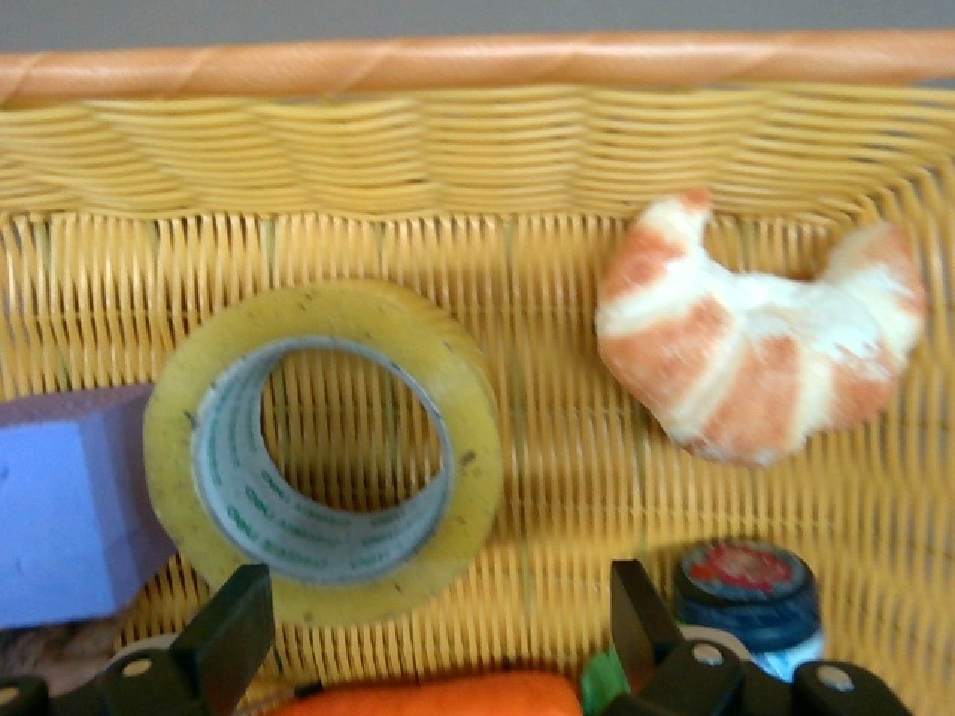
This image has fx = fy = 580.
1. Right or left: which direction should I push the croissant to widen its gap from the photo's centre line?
right
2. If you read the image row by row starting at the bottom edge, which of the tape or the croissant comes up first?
the tape
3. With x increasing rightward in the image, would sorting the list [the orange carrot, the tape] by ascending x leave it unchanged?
no
